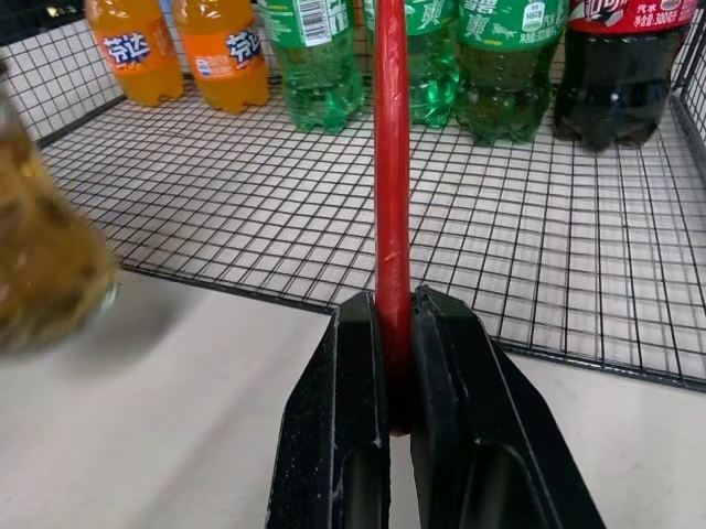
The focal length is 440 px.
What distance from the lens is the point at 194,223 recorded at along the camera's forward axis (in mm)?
266

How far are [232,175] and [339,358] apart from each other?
10.18 inches

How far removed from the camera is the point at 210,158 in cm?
32.7

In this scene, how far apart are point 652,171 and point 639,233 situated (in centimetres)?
6.2

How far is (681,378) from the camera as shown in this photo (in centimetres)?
15.6

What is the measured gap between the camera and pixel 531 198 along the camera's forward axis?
0.807 feet

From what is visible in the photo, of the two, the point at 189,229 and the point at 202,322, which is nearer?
the point at 202,322

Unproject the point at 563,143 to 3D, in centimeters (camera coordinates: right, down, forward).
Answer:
(14.2, -7.9, 28.6)

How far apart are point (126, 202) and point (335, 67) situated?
170 millimetres

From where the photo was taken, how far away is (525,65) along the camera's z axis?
0.824 ft

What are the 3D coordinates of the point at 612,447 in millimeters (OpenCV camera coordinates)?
(87, 60, 141)

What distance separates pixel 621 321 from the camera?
0.178 meters

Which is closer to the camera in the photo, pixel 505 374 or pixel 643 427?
pixel 505 374

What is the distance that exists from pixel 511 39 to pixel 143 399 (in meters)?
0.258

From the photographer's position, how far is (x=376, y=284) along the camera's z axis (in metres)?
0.083

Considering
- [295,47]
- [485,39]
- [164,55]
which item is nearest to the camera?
[485,39]

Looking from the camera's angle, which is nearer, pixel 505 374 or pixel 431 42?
pixel 505 374

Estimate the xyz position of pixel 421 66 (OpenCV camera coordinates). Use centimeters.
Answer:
(4.9, -13.0, 28.5)

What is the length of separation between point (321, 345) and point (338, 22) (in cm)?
26.5

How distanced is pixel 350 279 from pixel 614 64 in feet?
0.618

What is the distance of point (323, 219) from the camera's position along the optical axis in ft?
0.831

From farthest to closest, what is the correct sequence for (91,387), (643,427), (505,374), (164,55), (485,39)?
(164,55) > (485,39) > (91,387) > (643,427) > (505,374)

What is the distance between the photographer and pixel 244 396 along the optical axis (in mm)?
172
